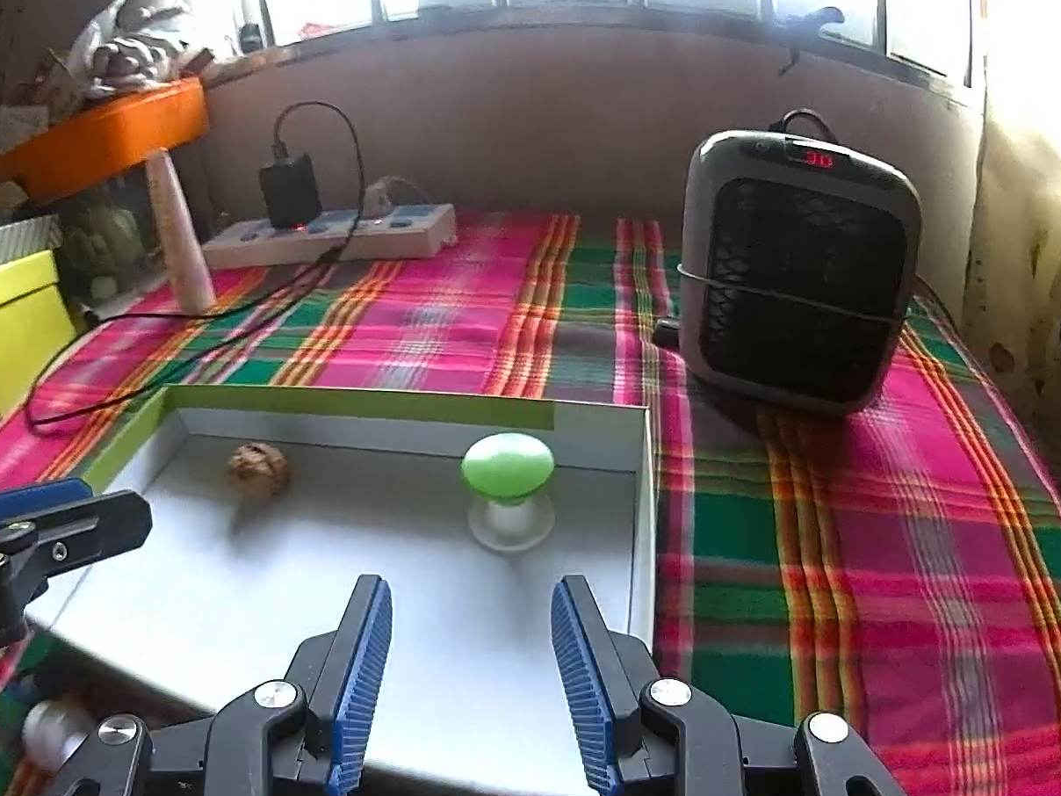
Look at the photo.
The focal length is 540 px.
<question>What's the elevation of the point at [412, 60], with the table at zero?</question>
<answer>approx. 16.6 centimetres</answer>
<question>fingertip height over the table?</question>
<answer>approx. 5.1 centimetres</answer>
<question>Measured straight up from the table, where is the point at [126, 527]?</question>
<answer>approx. 6.5 centimetres</answer>
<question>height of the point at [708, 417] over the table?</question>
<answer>approx. 0.0 centimetres</answer>
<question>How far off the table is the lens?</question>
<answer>approx. 16.4 centimetres</answer>
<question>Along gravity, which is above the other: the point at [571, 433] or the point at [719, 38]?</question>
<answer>the point at [719, 38]</answer>
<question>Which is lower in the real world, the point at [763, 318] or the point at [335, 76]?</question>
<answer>the point at [763, 318]</answer>
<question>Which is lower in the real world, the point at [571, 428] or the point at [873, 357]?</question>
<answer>the point at [571, 428]</answer>
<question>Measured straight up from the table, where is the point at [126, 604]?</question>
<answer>approx. 0.0 centimetres</answer>
